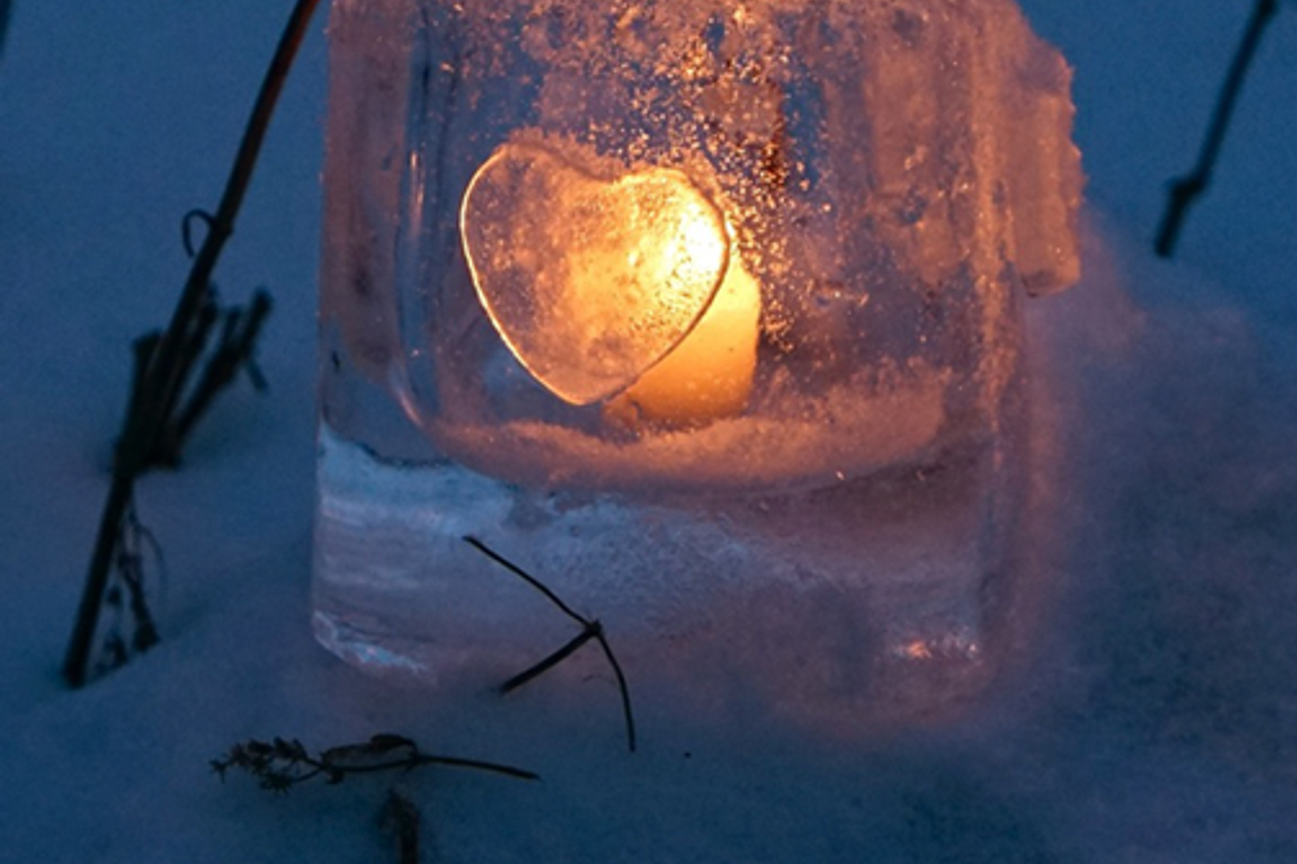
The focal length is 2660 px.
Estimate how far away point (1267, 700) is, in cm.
74.9
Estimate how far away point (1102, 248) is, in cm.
91.7
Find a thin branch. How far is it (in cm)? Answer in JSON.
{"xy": [1259, 24], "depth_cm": 97.5}
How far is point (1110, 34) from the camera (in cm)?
107.0
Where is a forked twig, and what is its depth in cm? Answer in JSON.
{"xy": [344, 762], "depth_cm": 71.5}
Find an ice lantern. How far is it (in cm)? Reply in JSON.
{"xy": [687, 251], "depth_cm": 71.6}
